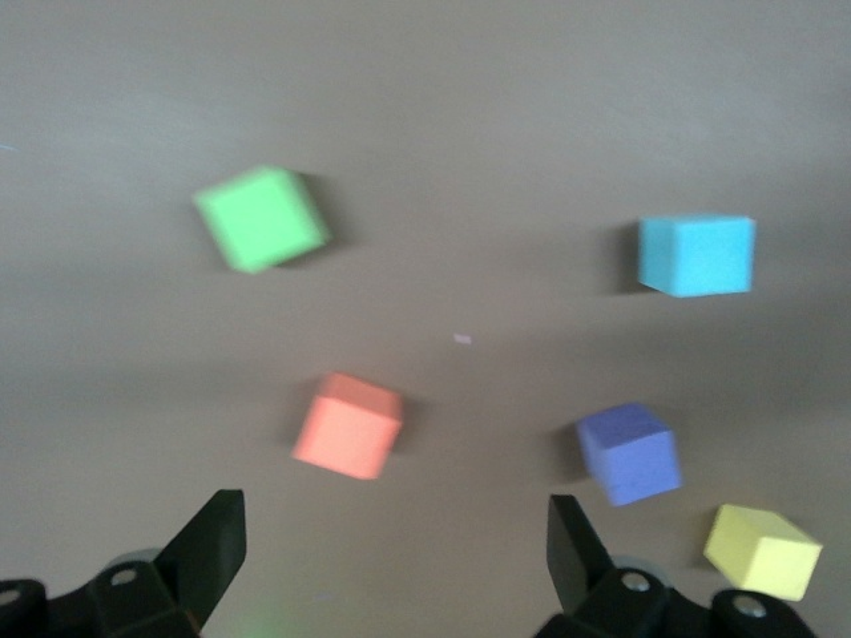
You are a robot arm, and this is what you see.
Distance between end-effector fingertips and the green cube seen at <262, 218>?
Distance is 267 millimetres.
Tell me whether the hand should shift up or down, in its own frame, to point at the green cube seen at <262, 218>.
In the gripper's frame, the vertical direction toward the green cube seen at <262, 218> is up.
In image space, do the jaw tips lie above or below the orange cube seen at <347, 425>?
The jaw tips appear below the orange cube seen at <347, 425> in the shot.
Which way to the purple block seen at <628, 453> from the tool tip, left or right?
Right, I think.
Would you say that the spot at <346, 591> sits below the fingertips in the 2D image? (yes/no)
Yes.
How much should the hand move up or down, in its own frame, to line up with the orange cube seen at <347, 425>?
The up/down offset of the orange cube seen at <347, 425> from the tool axis, in the end effector's frame, is 41 millimetres down.
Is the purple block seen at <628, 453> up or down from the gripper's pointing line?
In gripper coordinates, pointing straight at the purple block seen at <628, 453> requires the gripper to move down.
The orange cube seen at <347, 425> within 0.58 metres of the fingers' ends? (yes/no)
Yes.
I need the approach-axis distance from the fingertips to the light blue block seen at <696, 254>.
239 millimetres in the pointing direction.
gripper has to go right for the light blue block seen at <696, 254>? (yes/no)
Yes.
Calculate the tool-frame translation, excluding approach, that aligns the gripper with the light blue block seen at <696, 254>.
Go 214 millimetres to the right and 96 millimetres up.
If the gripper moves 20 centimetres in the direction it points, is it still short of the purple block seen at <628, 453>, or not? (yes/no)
Yes.
